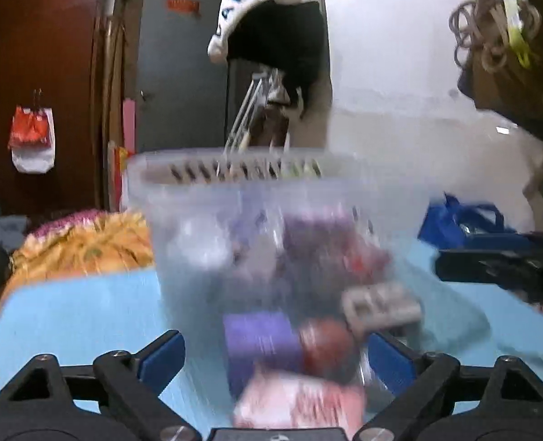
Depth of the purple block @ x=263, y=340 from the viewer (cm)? Roughly 20.3 centimeters.
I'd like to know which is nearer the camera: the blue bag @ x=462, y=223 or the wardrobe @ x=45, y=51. The blue bag.
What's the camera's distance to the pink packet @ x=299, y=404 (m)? Roughly 0.162 meters.
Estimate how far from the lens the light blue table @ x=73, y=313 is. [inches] Roughly 10.7 inches.
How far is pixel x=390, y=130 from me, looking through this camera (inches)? Roughly 41.0 inches.
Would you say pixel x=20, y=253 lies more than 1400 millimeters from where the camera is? No.
